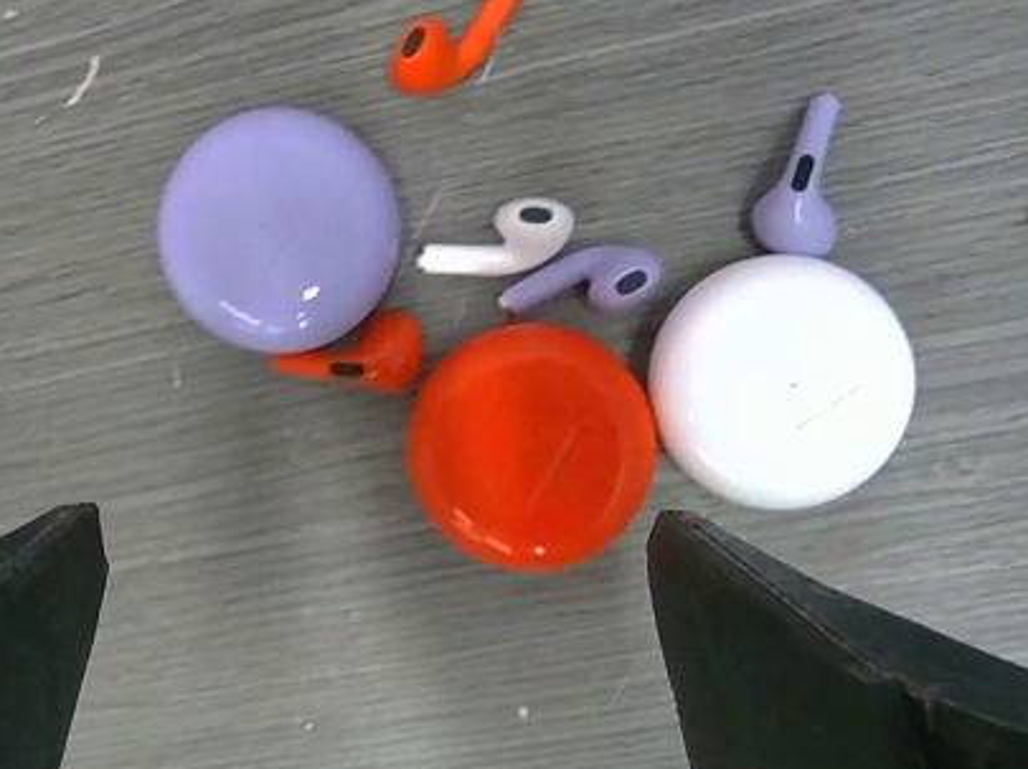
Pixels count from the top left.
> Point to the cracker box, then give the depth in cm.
not in frame
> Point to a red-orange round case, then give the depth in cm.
<531, 445>, 19.2 centimetres
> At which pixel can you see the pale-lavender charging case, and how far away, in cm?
<277, 227>, 19.6 centimetres
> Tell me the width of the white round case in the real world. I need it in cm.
4.8 centimetres
